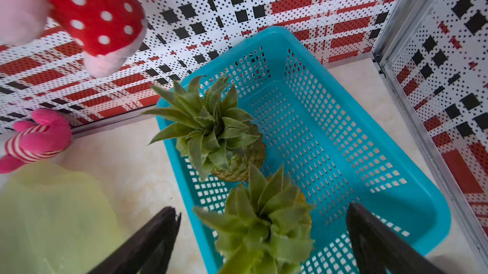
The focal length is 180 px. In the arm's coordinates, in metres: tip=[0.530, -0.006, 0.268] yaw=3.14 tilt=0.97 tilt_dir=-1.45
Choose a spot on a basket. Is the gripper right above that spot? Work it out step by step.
Basket: pixel (347, 165)
Where the gripper would land: (286, 223)
Offset right in the image ≈ 0.111 m
Offset up in the image ≈ 0.083 m
Image right, in the arm's axes = (cos(yaw), sin(yaw)) = (cos(3.14), sin(3.14)) = (-1.000, 0.002)
Image up, in the arm's axes = (-sin(yaw), cos(yaw)) = (-0.002, -1.000)
Move = offset right × image right + offset up × image up = 0.111 × (-1.000, 0.002) + 0.083 × (-0.002, -1.000) = (-0.111, -0.083) m
Target = tip + move = (0.530, -0.006) + (-0.111, -0.083) = (0.419, -0.089) m
Length of the move = √((-0.111)² + (-0.083)²) = 0.139 m
Lined up (within 0.02 m)? 0.139 ≥ 0.02, so no
